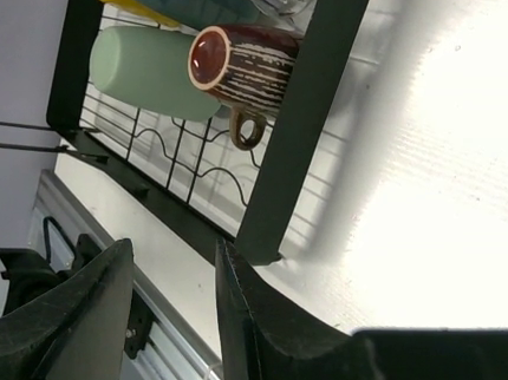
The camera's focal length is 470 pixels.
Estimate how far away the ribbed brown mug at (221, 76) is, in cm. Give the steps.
True span ≈ 6.8 cm
Edges: (187, 65), (283, 96)
Span in pixels = √((283 - 187)² + (96 - 65)²) = 101 px
Distance from the camera = focal length · true span / span in pixels = 470 · 6.8 / 101 = 31.6 cm
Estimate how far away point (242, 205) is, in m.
0.43
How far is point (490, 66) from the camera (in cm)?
27.5
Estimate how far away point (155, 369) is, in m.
0.53
